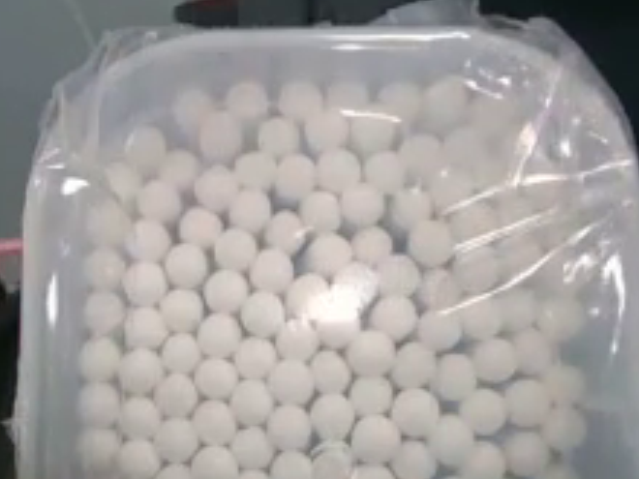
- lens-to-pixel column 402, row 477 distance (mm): 112
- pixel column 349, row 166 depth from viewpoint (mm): 121
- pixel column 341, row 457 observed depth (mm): 112
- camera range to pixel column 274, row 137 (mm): 121
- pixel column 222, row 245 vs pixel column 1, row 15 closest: pixel column 222, row 245
